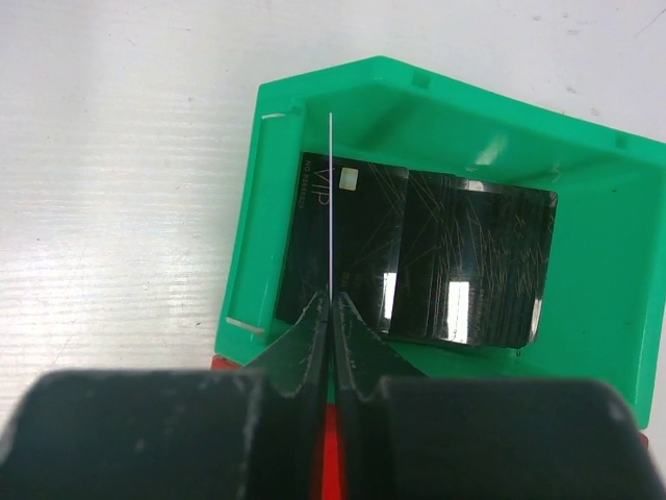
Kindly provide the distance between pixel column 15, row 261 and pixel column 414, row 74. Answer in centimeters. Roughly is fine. ~19cm
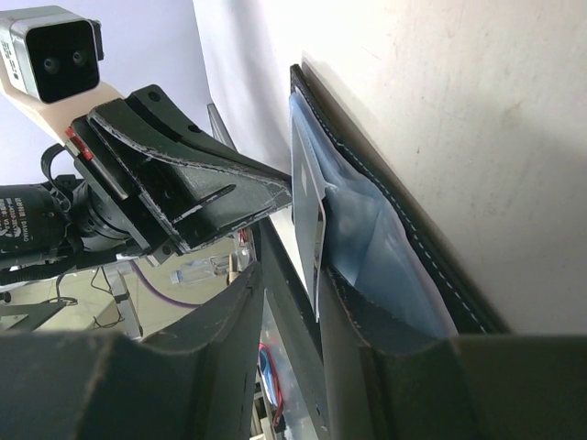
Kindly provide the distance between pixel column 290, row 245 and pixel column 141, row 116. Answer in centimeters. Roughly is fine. ~14cm
